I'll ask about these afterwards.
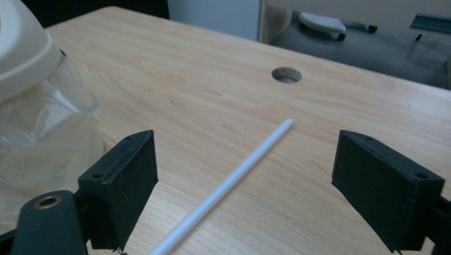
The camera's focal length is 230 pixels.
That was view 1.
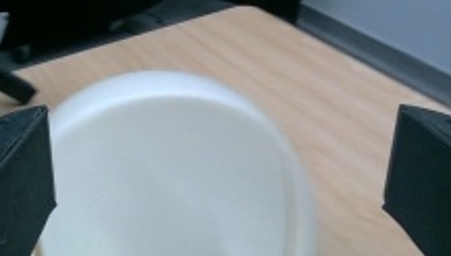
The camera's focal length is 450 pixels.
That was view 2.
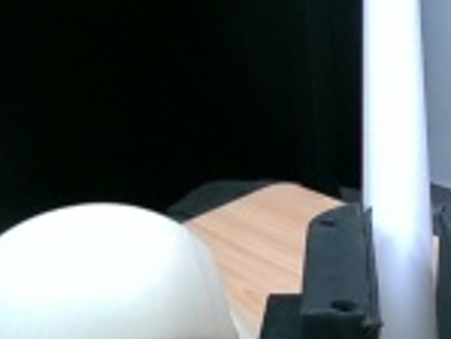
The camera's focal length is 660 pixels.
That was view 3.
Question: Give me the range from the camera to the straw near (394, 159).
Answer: 107mm.

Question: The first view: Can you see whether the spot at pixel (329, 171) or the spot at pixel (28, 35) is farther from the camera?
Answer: The spot at pixel (329, 171) is farther.

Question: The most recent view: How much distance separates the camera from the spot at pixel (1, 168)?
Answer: Estimated at 1630mm.

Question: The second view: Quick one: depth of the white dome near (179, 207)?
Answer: Close to 157mm.

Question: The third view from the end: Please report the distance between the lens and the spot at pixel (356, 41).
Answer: It's about 1750mm away.

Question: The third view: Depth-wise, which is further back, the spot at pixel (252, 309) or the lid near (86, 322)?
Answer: That would be the spot at pixel (252, 309).

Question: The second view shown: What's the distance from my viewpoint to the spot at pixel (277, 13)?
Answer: 1766mm from the camera.

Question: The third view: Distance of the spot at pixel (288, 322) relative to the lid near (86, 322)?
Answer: ~144mm

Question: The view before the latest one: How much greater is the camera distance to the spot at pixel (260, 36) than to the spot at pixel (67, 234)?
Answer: 484mm farther.

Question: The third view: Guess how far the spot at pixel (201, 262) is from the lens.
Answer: It's about 244mm away.

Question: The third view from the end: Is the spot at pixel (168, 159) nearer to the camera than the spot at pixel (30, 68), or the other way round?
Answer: That would be the spot at pixel (30, 68).

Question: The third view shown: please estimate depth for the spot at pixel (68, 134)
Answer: I'd estimate 1698mm.

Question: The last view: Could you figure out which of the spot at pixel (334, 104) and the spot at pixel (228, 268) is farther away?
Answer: That would be the spot at pixel (334, 104).

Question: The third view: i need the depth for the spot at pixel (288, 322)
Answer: 84mm from the camera.

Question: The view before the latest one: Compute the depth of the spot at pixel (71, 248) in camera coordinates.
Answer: The camera is 148mm from the spot at pixel (71, 248).

